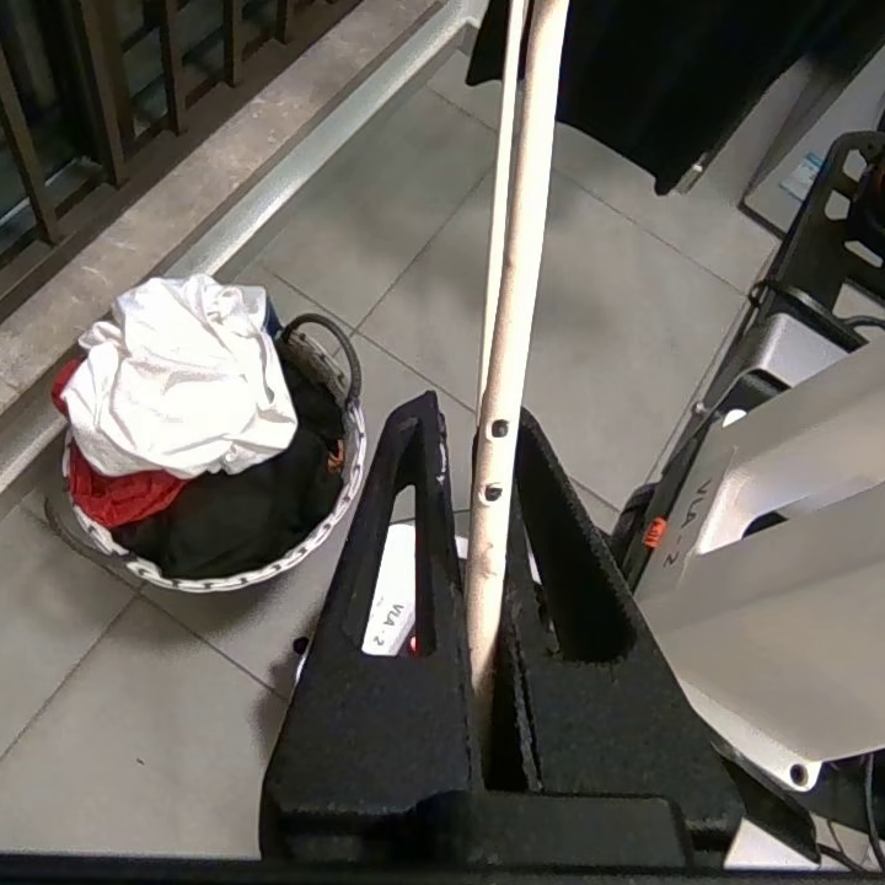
Input: Quick one: is the white garment at pixel (175,395) under 100 mm wide? Return a boolean.
Output: false
Input: Please compare the dark garment at pixel (672,65) and the laundry basket and say which is nearer to the camera. Tell me briefly.
Output: The dark garment is closest.
Input: Work out how far the white garment at pixel (175,395) is from the camera's viewpoint. Tell me briefly.
Output: It's roughly 901 mm from the lens.
